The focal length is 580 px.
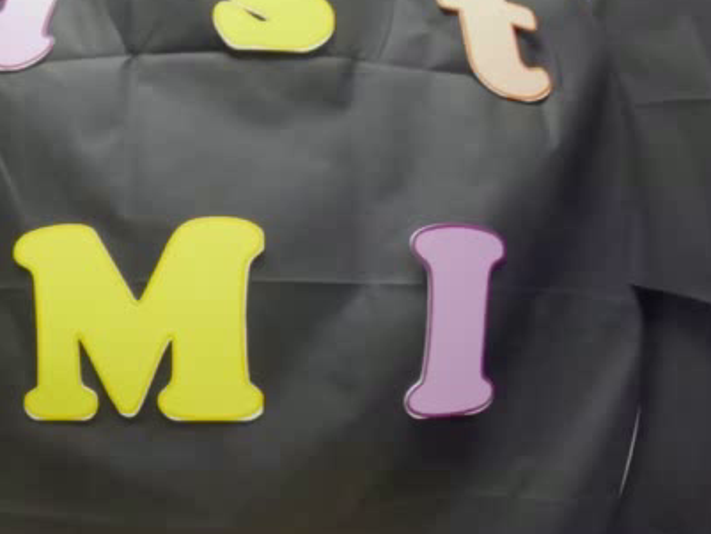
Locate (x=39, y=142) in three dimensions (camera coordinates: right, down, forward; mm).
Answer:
(-448, -248, 792)

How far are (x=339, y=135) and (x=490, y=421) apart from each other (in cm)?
55.2

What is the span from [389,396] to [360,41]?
0.65 m

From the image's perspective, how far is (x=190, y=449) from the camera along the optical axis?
0.80 meters

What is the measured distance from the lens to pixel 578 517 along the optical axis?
3.127ft

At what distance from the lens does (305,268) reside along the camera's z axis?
2.794 ft

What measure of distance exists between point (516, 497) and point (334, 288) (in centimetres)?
51.0

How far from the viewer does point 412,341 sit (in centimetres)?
87.6

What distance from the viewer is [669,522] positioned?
0.93 metres

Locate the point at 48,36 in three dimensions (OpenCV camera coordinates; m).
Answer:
(-0.449, -0.485, 0.828)

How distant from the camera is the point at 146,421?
2.583 feet

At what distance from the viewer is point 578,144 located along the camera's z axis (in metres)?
0.99

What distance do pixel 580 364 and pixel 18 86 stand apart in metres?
1.04

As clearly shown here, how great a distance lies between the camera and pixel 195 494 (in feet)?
2.58

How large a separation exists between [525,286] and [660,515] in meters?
0.57

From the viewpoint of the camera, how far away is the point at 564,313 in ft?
3.19

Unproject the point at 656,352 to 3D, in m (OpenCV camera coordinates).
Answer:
(0.604, 0.130, 1.049)

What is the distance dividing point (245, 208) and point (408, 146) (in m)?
0.28
